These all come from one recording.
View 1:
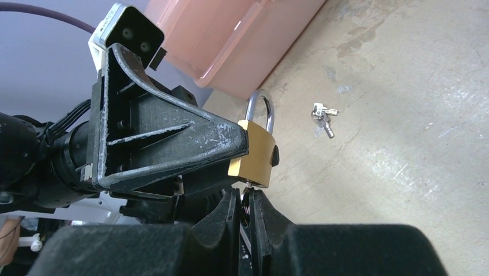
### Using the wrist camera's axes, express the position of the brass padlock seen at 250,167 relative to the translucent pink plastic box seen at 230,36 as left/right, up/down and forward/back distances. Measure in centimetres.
3.1 cm to the right; 18.0 cm down; 26.5 cm back

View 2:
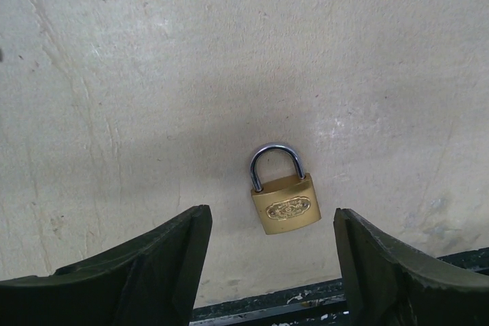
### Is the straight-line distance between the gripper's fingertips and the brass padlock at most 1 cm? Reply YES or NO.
NO

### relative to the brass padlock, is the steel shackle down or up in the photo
Up

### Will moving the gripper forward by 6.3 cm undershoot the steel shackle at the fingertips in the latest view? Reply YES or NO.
NO

